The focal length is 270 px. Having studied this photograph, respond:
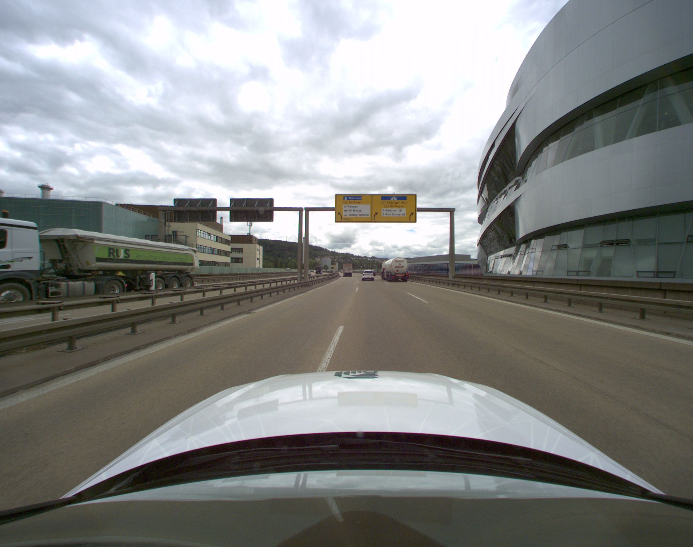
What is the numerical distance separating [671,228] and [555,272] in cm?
1148

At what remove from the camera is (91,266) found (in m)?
13.3

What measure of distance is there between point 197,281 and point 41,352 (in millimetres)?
16206

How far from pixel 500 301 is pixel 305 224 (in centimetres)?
1934

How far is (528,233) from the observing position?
42058mm

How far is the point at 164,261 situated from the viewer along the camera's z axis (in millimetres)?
16855

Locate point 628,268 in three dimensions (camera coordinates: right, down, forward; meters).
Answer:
(31.08, -0.55, 28.77)

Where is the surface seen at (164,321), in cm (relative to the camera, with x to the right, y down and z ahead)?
(-537, 140, 807)

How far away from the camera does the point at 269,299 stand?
46.6 feet

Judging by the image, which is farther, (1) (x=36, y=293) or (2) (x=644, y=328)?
(1) (x=36, y=293)

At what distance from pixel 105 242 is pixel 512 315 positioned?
17485mm

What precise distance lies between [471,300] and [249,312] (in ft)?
33.8

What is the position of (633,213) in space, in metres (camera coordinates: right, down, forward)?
(31.75, -6.58, 28.73)

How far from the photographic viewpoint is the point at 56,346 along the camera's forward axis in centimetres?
543

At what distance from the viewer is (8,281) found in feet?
31.8

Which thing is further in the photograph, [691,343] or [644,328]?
[644,328]

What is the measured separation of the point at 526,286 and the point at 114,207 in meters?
70.8

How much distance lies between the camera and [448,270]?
26511mm

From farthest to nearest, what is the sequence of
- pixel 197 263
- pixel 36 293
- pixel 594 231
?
pixel 594 231, pixel 197 263, pixel 36 293

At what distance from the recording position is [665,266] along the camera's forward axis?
2654 cm

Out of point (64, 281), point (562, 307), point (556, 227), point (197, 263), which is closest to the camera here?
point (562, 307)

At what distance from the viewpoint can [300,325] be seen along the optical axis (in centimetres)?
772
